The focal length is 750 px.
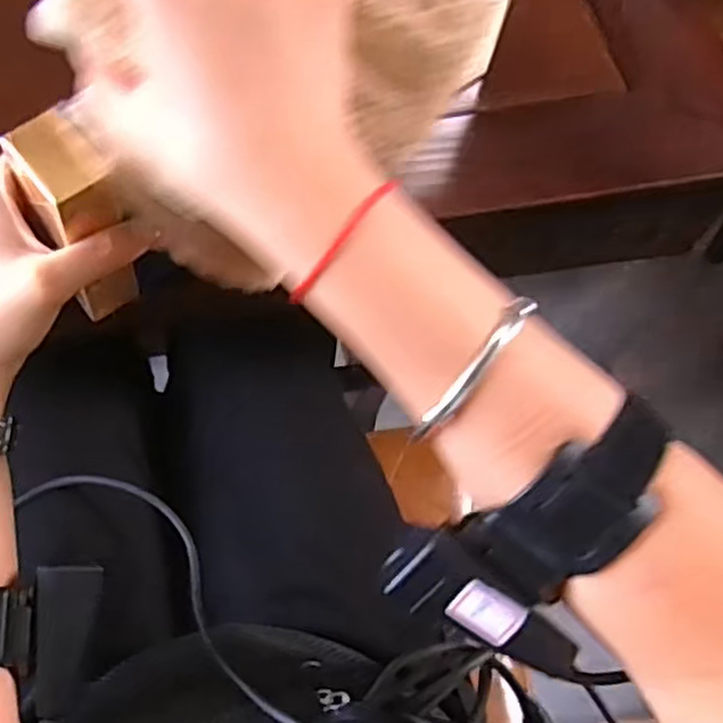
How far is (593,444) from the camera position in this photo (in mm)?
265

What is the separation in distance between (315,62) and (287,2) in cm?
2.0

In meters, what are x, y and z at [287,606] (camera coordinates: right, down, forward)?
(-0.051, 0.150, 0.442)

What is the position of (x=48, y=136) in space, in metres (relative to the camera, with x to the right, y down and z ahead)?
(-0.131, -0.090, 0.292)

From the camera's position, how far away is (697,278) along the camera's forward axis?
4.495 ft

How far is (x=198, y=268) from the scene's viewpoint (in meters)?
0.343

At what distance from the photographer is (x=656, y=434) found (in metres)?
0.280

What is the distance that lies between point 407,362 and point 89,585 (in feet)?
0.575

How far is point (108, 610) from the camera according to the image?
40.5 centimetres

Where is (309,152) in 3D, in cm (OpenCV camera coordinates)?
(-2.2, -6.8, 25.9)

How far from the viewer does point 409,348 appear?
27.0 cm

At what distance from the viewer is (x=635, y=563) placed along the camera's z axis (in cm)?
26.4

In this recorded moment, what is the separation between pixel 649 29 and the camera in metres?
0.504

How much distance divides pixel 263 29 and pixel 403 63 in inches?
2.38

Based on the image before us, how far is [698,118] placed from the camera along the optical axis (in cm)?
48.1
